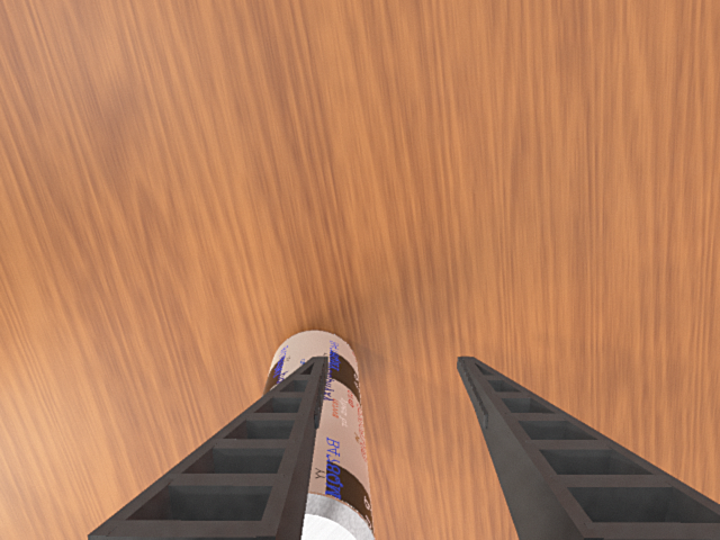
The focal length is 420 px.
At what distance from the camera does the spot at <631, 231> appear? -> Approx. 25.1 cm.
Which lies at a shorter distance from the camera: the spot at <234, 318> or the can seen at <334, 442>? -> The can seen at <334, 442>.
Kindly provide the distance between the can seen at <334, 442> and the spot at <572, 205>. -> Approx. 19.0 cm.
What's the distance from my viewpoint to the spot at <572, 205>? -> Approx. 24.5 cm.
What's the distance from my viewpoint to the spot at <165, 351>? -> Approx. 25.6 cm.
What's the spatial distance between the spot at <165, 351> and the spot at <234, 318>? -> Approx. 4.8 cm.
